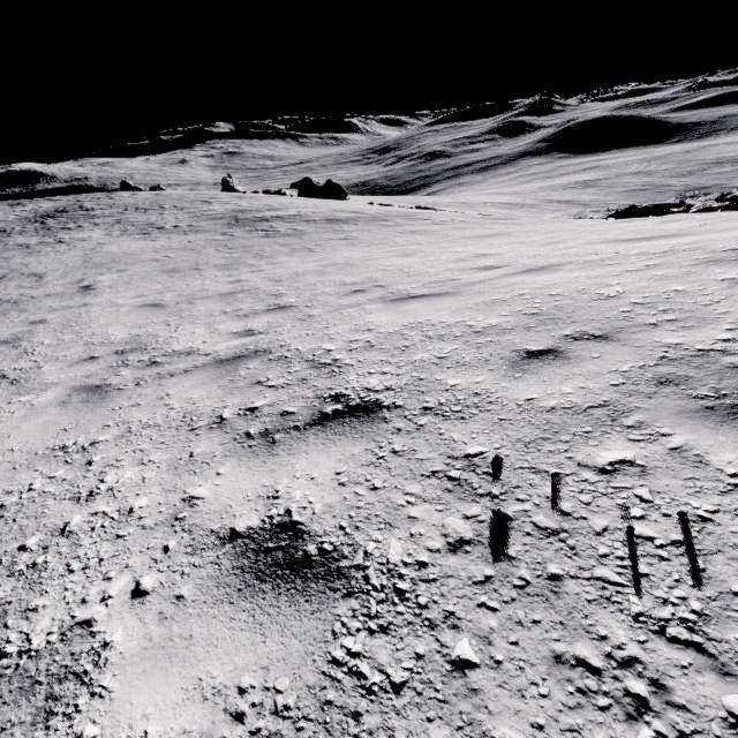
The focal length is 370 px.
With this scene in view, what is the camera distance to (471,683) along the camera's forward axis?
100cm

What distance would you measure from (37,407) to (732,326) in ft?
20.1

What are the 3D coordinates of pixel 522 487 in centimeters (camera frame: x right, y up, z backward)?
(65, -50, -155)

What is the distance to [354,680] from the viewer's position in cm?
107

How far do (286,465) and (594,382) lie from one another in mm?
1812

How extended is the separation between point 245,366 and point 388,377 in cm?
182

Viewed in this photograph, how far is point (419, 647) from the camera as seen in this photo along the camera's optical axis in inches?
43.6

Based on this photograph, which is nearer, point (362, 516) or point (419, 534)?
point (419, 534)

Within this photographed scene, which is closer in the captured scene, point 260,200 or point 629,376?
point 629,376

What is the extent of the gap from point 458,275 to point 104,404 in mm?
5219

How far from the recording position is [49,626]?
59.1 inches

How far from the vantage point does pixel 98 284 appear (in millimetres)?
10797

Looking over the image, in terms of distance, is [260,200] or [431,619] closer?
[431,619]

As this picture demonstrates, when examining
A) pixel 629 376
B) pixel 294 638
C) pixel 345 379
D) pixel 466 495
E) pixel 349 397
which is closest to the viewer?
pixel 294 638

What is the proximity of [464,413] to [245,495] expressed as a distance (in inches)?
50.7

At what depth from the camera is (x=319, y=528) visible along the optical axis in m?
1.62

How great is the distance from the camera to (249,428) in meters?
2.62

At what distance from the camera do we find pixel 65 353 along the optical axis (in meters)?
5.72

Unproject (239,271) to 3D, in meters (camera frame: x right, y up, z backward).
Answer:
(-3.58, 2.69, -10.19)

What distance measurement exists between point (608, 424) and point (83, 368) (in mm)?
6018

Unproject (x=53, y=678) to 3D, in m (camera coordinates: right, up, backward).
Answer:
(-1.09, -1.07, -1.28)

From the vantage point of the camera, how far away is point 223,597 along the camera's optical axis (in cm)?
143

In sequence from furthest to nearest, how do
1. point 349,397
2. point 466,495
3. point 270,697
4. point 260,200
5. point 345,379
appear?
point 260,200, point 345,379, point 349,397, point 466,495, point 270,697
